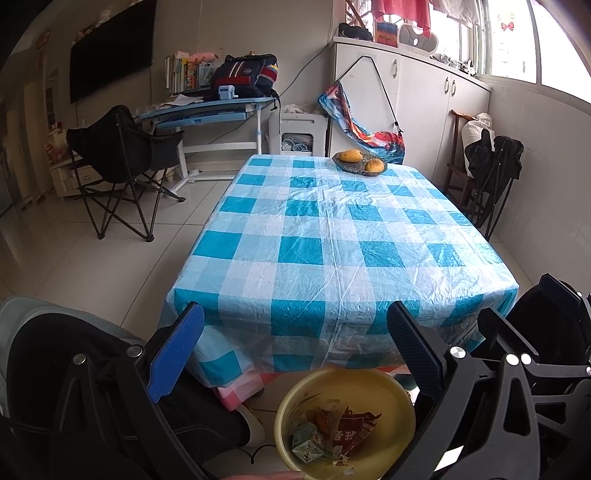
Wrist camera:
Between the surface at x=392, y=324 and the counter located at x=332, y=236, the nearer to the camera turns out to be the surface at x=392, y=324.
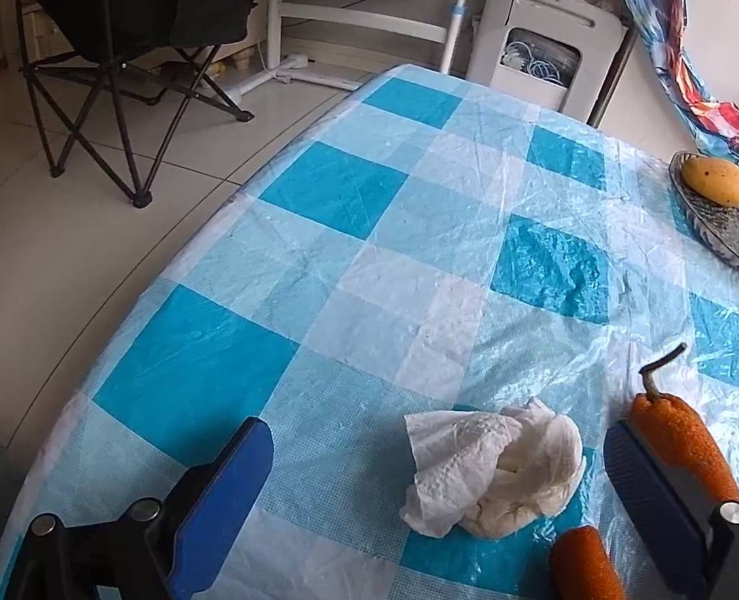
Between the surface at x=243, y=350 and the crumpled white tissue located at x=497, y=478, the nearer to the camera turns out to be the crumpled white tissue located at x=497, y=478.
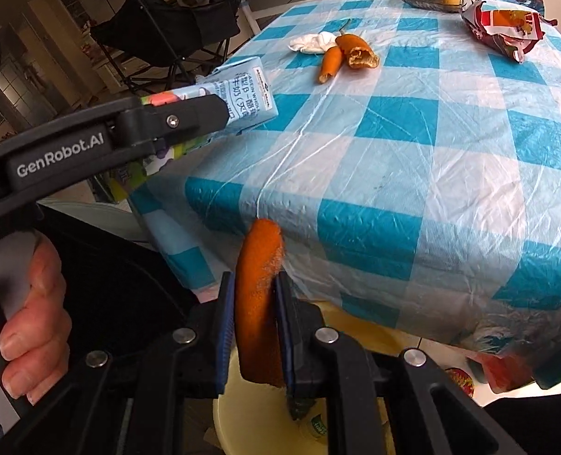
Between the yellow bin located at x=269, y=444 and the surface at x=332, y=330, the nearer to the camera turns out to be the surface at x=332, y=330.
